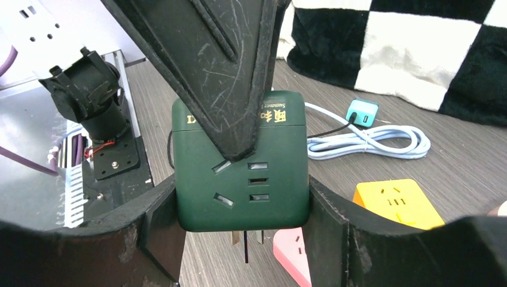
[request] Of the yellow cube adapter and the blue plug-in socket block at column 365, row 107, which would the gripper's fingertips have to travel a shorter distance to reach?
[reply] yellow cube adapter
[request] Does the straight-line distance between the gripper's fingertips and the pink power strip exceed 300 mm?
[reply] nope
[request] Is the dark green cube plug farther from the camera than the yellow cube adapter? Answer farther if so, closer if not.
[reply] closer
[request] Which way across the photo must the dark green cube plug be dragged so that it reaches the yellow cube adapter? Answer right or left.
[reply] right
